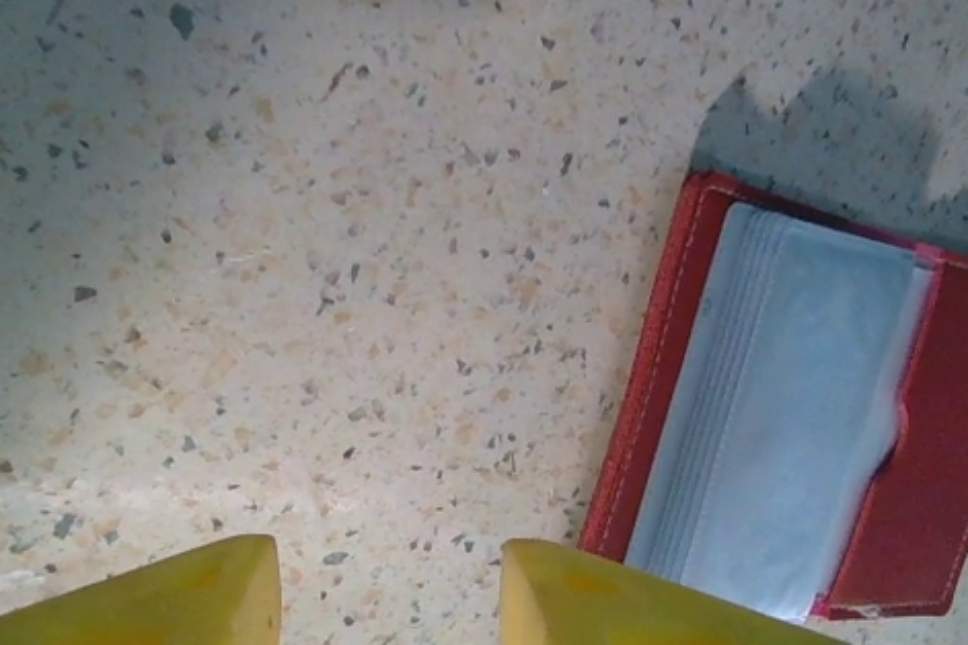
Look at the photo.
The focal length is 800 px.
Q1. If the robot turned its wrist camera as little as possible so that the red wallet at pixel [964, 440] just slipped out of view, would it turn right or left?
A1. Left

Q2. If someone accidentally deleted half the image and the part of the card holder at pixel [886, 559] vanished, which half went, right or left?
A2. Right

